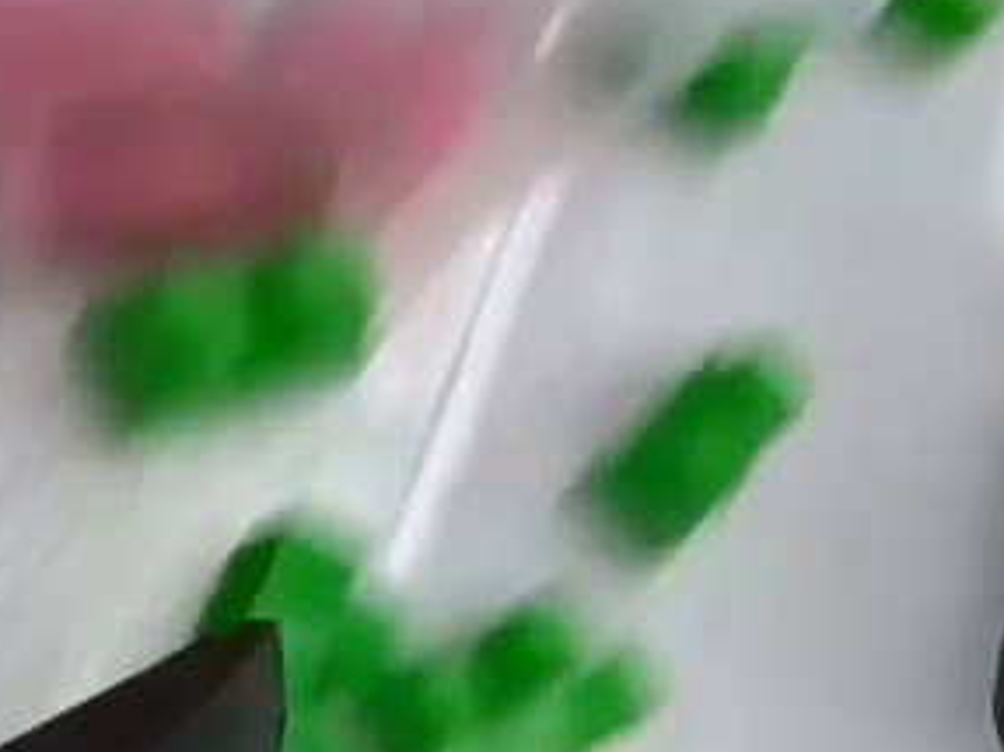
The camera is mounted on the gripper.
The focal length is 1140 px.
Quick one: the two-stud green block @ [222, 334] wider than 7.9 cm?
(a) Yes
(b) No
(b)
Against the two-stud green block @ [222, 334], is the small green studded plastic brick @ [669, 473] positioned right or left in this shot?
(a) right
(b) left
(a)
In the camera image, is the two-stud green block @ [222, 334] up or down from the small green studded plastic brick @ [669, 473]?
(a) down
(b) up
(b)
